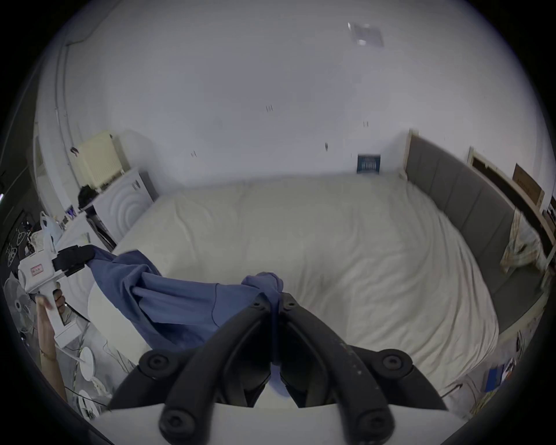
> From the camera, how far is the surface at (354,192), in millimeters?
808
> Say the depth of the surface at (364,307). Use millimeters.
382
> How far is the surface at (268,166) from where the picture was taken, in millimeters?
1114
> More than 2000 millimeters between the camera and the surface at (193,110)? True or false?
False.
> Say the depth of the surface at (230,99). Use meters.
0.825
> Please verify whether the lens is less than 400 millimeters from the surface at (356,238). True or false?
False.
